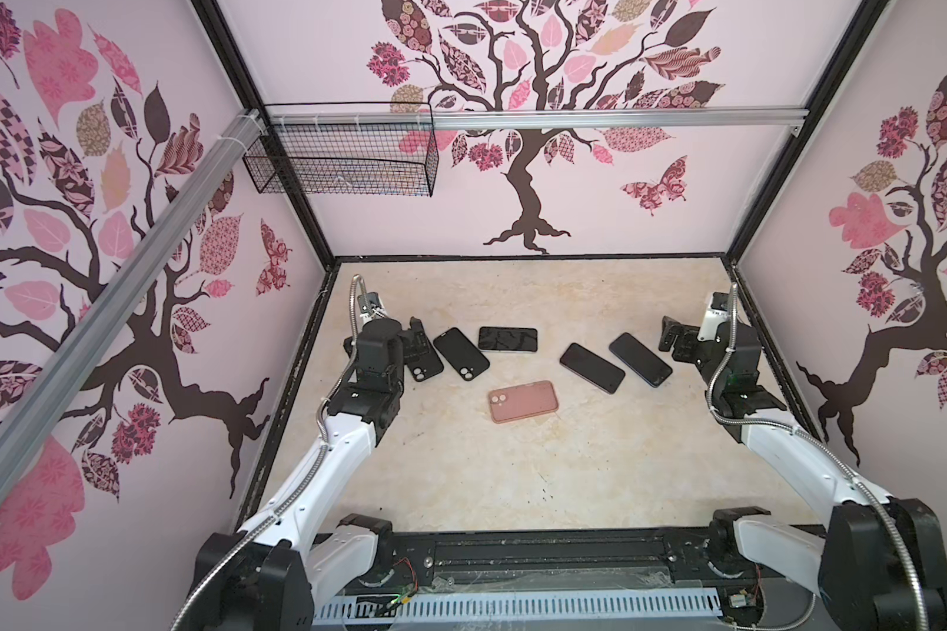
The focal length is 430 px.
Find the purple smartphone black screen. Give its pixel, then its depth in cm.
(601, 373), 99.7 cm
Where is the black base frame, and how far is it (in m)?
(581, 563), 0.761 m
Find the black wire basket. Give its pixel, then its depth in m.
(284, 157), 0.975 m
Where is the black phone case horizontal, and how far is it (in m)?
(530, 339), 1.060 m
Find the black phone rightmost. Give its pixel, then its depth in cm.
(625, 347), 103.6 cm
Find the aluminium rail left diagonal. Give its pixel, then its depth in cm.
(50, 377), 49.9 cm
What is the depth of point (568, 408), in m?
0.94
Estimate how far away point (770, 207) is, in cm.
111.5
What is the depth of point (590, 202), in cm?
116.6
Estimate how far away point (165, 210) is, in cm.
68.4
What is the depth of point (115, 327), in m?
0.56
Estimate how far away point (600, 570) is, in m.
0.74
